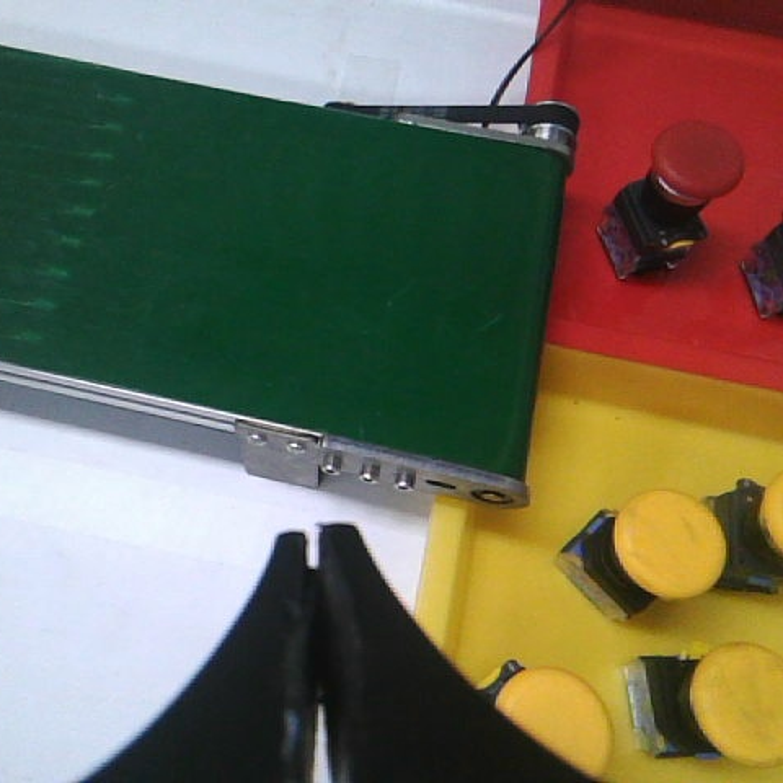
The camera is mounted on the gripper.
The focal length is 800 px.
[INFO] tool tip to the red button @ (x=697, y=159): 11.8 inches
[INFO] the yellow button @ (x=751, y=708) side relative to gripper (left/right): Right
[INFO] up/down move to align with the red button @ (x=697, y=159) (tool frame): 1.4 inches up
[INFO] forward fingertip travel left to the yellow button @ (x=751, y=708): 4.3 inches
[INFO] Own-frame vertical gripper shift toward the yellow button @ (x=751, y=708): Down
